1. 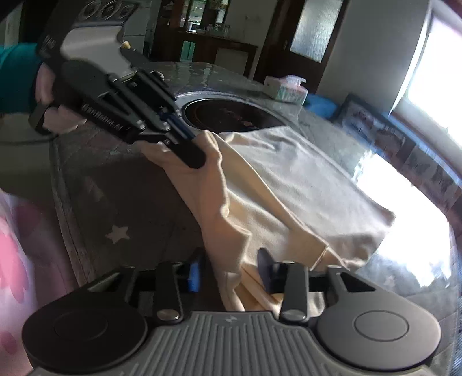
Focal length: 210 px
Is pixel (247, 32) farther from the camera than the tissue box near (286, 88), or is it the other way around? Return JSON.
{"result": "pixel (247, 32)"}

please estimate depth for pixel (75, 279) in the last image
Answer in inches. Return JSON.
{"result_in": 5}

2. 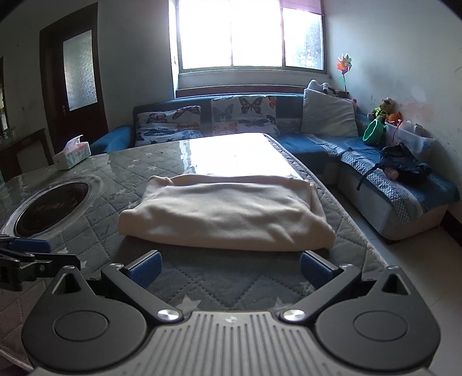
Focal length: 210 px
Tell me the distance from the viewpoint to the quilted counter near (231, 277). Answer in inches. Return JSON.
{"result_in": 9}

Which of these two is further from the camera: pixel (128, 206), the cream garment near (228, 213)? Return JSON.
{"result": "pixel (128, 206)"}

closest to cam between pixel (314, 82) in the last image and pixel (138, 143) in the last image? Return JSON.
{"result": "pixel (138, 143) in the last image"}

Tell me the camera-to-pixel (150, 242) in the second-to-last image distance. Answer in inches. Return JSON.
{"result_in": 7}

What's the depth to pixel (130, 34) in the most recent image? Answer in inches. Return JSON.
{"result_in": 59}

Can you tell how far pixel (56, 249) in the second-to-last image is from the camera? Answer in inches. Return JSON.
{"result_in": 6}

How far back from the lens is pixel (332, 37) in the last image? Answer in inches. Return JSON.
{"result_in": 82}

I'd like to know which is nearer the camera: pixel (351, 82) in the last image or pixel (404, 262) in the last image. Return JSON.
{"result": "pixel (404, 262) in the last image"}

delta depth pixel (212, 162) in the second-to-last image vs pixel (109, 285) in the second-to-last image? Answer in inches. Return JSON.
{"result_in": 4}

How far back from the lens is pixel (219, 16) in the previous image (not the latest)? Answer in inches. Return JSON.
{"result_in": 96}

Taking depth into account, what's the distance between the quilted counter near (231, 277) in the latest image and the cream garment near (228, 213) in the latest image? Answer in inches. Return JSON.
{"result_in": 4}

